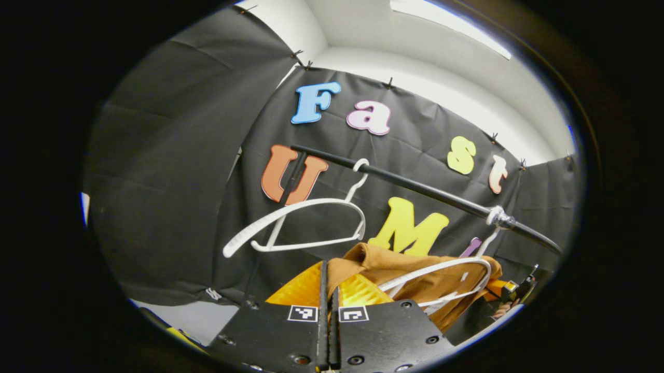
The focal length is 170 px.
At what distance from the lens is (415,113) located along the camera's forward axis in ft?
2.319

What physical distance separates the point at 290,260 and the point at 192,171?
66.3 centimetres

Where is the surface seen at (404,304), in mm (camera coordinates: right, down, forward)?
(39, 71, 63)

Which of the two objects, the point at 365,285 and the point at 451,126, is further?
the point at 451,126

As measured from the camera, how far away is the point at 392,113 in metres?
0.727

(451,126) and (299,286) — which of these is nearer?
(299,286)

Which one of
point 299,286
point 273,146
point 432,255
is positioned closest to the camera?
point 299,286

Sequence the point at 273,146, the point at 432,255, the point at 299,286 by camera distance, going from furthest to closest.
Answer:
the point at 273,146 → the point at 432,255 → the point at 299,286

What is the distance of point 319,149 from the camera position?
2.495 ft

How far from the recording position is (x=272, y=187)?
29.11 inches

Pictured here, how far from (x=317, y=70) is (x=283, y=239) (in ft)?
3.843

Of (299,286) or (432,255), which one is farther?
(432,255)

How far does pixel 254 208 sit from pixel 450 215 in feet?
3.038

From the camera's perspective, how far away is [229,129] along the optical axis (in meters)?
0.648

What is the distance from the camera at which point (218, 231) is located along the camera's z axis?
2.481ft

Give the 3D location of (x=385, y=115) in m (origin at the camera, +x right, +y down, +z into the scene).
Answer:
(0.267, -0.421, 0.726)

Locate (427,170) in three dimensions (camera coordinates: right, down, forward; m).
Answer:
(0.433, -0.098, 0.658)

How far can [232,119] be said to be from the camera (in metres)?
0.640

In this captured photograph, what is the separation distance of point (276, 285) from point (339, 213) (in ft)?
1.865

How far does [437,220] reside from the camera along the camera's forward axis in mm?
609

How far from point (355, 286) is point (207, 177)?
0.832 meters

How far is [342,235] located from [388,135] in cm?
55.8

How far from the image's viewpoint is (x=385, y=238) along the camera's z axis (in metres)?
0.648
